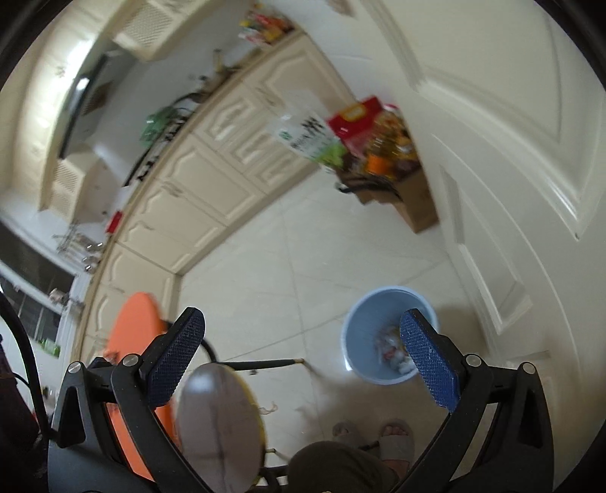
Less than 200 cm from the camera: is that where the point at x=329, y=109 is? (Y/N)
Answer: Y.
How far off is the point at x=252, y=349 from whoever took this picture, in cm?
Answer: About 106.4 cm.
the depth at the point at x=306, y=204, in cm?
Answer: I'd estimate 135.3 cm.
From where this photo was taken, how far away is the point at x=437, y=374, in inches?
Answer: That's 2.6 in.
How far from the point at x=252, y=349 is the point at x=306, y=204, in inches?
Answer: ~33.7 in
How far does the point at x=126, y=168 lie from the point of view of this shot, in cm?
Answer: The camera is 161.1 cm from the point at x=126, y=168.
